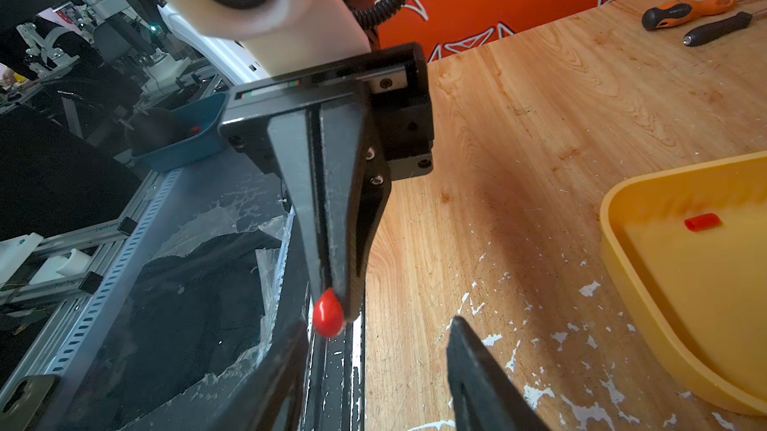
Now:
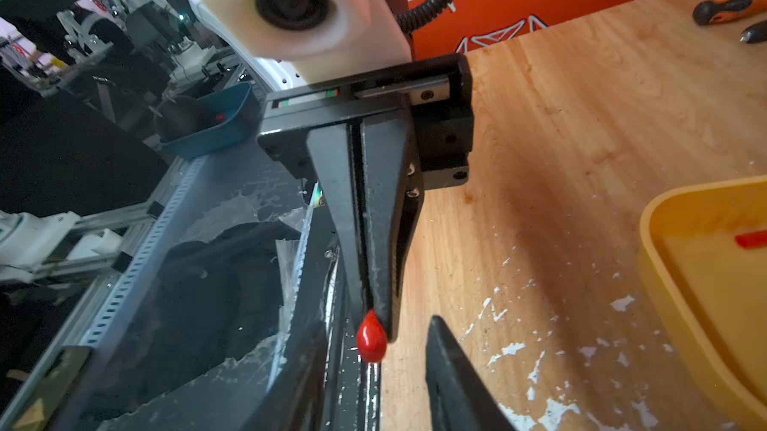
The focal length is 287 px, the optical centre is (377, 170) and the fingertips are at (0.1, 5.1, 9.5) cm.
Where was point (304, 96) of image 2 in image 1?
[266, 87]
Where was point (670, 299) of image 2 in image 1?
[629, 281]
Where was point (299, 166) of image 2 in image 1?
[265, 159]
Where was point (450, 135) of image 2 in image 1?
[411, 122]
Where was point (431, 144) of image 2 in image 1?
[394, 133]
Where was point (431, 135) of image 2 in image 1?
[393, 124]
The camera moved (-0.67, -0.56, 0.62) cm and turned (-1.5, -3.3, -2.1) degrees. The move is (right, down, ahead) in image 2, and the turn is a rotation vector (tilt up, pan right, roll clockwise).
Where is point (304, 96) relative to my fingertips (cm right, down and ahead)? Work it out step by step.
In image 1: (266, 87)
Lens distortion: small, but non-square pixels can throw off triangulation
Depth by eye ~ 13.9 cm
Right of the camera ~ -3.6 cm
Down from the camera ~ -3.3 cm
From the fingertips = (right, down, depth) - fingertips = (-3.6, -3.3, 13.9) - (0.1, 5.1, 9.5) = (-3.7, -8.4, 4.4) cm
Would closing now pinch that exact spot? no
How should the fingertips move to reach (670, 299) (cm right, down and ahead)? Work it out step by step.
In image 1: (629, 281)
Lens distortion: small
With the camera's turn undone = (629, 281) rotated by (1.5, 3.3, 2.1) degrees = (653, 288)
Parallax in x = 653 - 670 = -17 px
Pixels from centre = 653 - 377 = 276 px
Depth = (focal length * move right - pixels from centre * move ahead) / parallax = (287 * (-0.67) - 276 * 0.62) / (-17) = (-192.29 - 171.12) / (-17) = -363.41 / (-17) = 21.4 cm
Right of the camera ~ 21.9 cm
Down from the camera ~ 9.0 cm
From the fingertips = (right, down, depth) - fingertips = (21.9, 9.0, 21.4) - (0.1, 5.1, 9.5) = (21.8, 3.9, 11.9) cm
Would closing now pinch that exact spot? no
